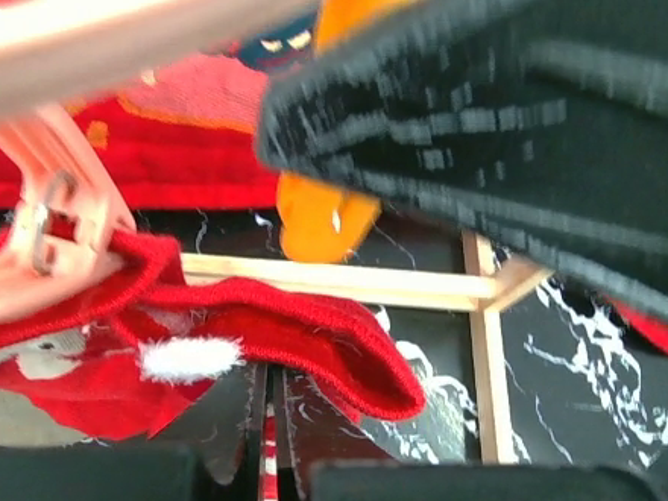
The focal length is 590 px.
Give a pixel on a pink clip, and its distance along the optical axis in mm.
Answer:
(46, 237), 105 mm

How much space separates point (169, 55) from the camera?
61 millimetres

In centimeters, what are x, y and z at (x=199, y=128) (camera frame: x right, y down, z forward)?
(-8.6, -7.7, 37.4)

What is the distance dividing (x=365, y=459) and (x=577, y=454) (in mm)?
416

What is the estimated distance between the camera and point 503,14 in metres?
0.068

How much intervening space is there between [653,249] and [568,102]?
25mm

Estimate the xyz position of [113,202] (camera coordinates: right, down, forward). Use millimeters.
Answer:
(-41, -9, 107)

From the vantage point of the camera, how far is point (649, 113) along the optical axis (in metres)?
0.071

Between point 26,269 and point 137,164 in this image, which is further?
point 137,164

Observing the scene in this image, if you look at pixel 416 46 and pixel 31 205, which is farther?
pixel 31 205

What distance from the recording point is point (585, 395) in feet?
1.502

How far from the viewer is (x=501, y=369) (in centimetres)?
42.5

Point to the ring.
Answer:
(100, 18)

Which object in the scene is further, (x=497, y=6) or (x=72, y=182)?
(x=72, y=182)

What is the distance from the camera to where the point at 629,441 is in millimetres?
451

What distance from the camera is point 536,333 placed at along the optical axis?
47.0 centimetres

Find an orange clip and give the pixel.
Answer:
[327,216]

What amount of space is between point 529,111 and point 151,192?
36.2 centimetres

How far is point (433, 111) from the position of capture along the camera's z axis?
0.252ft
